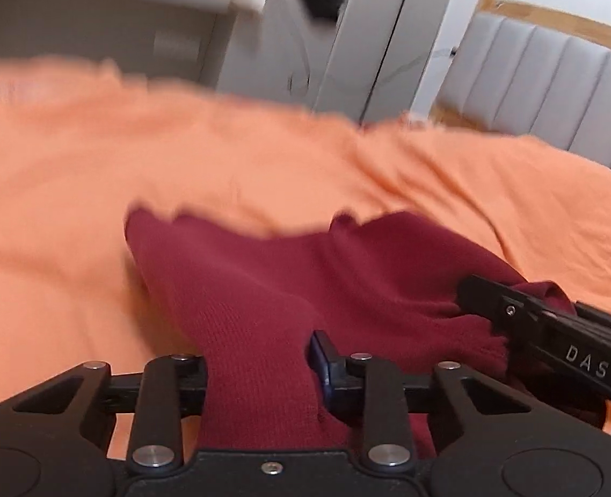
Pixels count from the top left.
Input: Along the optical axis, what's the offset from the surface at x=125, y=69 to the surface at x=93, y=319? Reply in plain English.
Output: About -1661mm.
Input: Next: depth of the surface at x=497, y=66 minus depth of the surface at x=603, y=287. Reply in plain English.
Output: 774mm, approximately.
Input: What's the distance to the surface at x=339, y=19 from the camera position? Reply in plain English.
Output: About 1628mm.
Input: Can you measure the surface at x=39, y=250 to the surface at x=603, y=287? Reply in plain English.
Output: roughly 612mm
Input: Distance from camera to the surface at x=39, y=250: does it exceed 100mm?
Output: yep
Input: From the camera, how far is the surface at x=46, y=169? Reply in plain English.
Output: Approximately 304mm.
